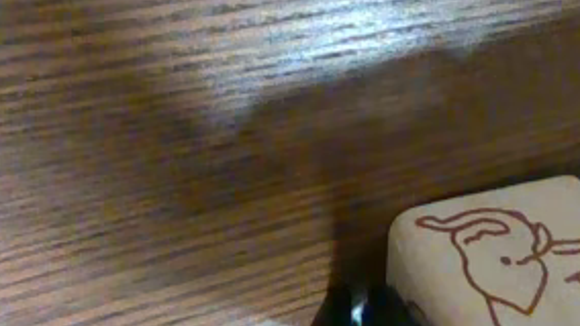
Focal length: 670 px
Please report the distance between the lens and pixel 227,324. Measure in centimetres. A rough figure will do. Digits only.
9
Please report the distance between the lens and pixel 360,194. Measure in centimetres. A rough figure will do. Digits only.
8
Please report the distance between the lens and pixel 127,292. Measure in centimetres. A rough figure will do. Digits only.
8
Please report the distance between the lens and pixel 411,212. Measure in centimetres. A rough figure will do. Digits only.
9
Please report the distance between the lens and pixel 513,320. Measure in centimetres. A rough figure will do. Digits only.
8
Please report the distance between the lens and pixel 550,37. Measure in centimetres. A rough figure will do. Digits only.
8
